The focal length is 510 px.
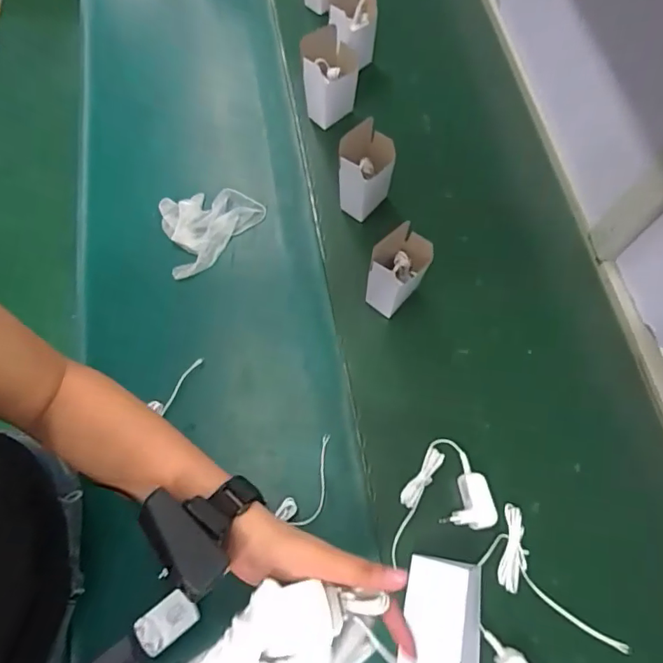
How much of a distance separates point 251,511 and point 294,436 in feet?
0.93

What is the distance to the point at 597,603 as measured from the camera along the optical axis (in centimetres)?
56.5

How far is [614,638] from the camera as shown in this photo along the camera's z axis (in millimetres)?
540

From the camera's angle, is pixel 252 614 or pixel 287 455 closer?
pixel 252 614

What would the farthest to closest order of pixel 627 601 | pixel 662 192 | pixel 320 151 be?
pixel 320 151, pixel 662 192, pixel 627 601

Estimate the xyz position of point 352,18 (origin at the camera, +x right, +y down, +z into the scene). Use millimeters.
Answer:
(34, -511, 826)

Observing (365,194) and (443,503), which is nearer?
(443,503)

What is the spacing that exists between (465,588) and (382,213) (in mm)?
522

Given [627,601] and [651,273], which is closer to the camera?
[627,601]

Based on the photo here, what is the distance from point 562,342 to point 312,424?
0.36m

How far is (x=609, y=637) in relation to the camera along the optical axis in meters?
0.54

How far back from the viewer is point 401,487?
61.1 centimetres

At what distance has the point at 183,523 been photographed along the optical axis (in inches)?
13.13

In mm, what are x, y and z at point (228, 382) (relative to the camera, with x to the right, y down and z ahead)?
(-141, 69, 694)

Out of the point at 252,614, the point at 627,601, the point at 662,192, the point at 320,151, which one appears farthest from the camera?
the point at 320,151

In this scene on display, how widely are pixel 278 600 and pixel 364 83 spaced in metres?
0.84

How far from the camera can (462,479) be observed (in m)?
0.61

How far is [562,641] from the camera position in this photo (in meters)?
0.55

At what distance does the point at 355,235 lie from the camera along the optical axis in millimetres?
767

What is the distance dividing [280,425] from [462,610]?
0.958ft

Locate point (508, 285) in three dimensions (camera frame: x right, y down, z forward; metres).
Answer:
(0.256, -0.067, 0.730)

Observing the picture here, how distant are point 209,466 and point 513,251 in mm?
541

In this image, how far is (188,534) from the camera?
13.01 inches
